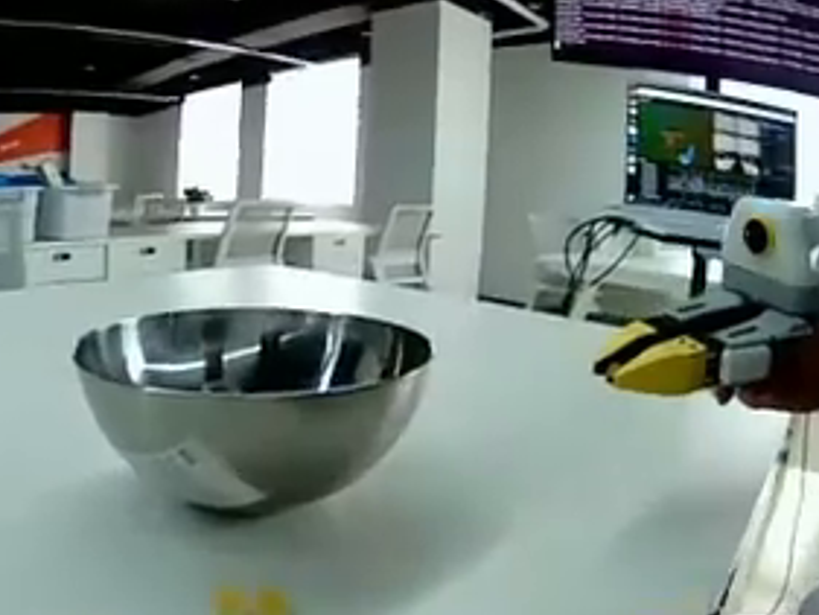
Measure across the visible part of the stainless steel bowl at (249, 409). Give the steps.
Physical span ≈ 15.1 cm
Edges: (94, 410), (412, 410)
Span in the image = 412 - 94 = 318 px
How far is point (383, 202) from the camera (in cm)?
486.9
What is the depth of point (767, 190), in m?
0.932
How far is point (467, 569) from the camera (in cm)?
28.2
